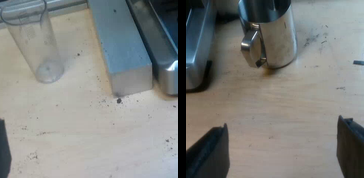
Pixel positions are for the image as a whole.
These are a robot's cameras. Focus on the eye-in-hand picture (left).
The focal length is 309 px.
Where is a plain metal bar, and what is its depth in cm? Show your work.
Pixel: (114, 24)
Endpoints: (92, 16), (127, 6)
Size in pixels = √((127 − 92)² + (16 − 6)²) = 36 px
Real size ≈ 4.9 cm
Distance from the camera = focal length × real size / size in pixels = 309 × 4.9 / 36 = 42.1 cm
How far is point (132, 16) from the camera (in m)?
0.418
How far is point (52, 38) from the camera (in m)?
0.377
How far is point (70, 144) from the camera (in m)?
0.347
